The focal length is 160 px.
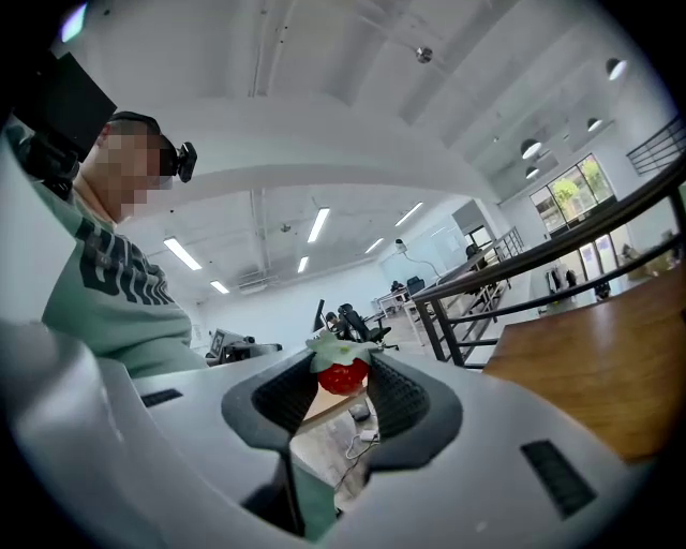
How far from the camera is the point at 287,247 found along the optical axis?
17.183 ft

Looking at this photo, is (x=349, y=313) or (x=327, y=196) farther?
(x=327, y=196)

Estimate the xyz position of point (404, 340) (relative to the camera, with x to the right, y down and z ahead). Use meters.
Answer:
(1.234, 1.406, 3.055)

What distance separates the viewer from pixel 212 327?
4.579 meters

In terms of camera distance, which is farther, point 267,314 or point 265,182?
point 267,314

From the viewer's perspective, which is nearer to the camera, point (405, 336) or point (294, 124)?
point (294, 124)

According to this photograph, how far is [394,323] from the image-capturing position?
4.757 m

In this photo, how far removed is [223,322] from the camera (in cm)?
480.5

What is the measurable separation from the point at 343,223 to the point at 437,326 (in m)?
4.094

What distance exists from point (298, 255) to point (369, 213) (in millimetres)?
3096

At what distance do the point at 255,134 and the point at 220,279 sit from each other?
196.44 inches

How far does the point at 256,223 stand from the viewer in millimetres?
3196

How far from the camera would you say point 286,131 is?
1.065 m

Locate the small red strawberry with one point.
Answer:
[344, 376]

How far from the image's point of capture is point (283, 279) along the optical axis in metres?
5.943

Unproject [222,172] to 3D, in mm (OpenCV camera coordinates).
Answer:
(-765, -627, 773)

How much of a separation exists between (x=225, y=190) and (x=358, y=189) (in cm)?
356.9

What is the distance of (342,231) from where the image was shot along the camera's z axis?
18.994 ft
